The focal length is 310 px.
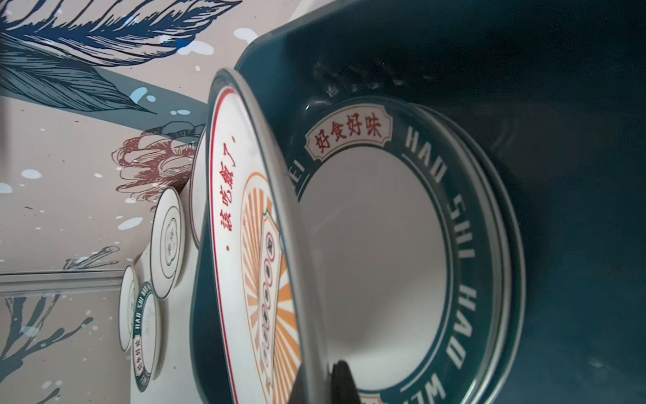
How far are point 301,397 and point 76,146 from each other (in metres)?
0.517

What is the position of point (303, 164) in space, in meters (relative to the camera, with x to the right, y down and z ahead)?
(-0.014, -0.026, 0.229)

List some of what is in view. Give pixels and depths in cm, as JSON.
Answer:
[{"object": "plastic bin", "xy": [627, 166], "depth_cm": 11.8}]

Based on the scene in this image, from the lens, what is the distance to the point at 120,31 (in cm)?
32.3

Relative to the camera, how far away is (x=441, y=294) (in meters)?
0.135

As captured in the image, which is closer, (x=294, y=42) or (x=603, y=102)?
(x=603, y=102)

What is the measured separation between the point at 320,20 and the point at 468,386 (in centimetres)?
17.0

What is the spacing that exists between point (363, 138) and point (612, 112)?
4.25 inches

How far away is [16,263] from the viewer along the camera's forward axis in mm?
672

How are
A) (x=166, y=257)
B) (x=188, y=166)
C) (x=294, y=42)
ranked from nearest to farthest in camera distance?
1. (x=294, y=42)
2. (x=188, y=166)
3. (x=166, y=257)

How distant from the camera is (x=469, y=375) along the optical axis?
0.121 m

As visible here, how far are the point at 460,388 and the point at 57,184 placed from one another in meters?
0.615

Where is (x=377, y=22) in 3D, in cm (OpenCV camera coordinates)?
(2.6, -8.0, 14.8)

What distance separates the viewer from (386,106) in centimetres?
16.5

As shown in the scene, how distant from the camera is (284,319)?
5.34 inches

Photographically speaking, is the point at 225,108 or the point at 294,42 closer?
the point at 225,108

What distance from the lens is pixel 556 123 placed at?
13.6 cm

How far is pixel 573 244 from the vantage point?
0.129 m
